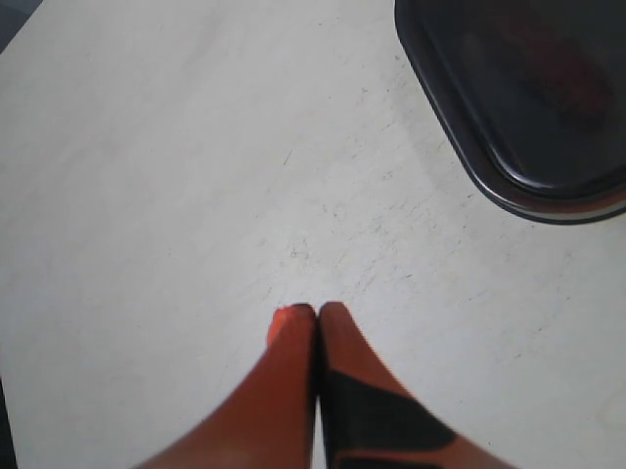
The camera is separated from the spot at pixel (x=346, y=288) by 310 millimetres.
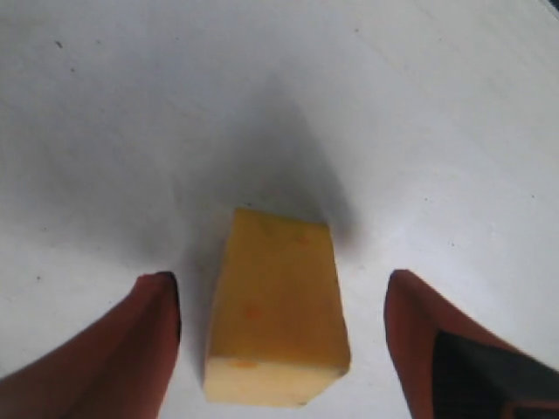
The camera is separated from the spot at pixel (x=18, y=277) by 134 millimetres.
